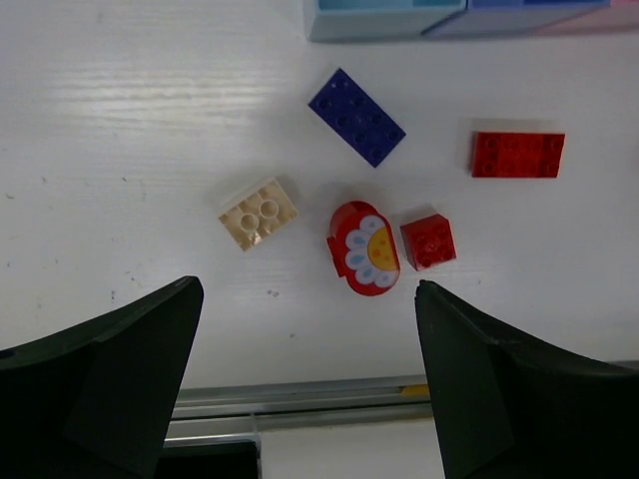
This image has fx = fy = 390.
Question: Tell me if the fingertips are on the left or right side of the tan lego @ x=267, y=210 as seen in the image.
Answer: right

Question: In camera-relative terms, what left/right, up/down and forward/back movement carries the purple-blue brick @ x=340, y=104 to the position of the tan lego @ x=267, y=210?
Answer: left by 2 inches, down by 3 inches, forward by 0 inches

